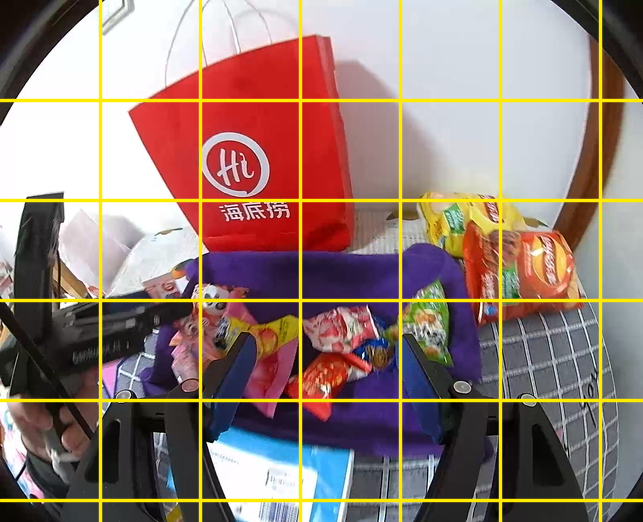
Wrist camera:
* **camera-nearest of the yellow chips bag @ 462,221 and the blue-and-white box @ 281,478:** The blue-and-white box
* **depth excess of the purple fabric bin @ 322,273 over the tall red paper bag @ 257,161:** 0.070 metres
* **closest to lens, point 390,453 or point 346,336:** Point 390,453
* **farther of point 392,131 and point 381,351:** Point 392,131
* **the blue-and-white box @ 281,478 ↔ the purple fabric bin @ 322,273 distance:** 0.225 metres
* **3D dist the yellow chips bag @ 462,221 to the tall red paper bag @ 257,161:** 0.255 metres
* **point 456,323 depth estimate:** 0.212 metres
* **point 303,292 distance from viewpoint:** 0.299 metres
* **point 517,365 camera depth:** 0.197 metres
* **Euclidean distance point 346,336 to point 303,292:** 0.092 metres
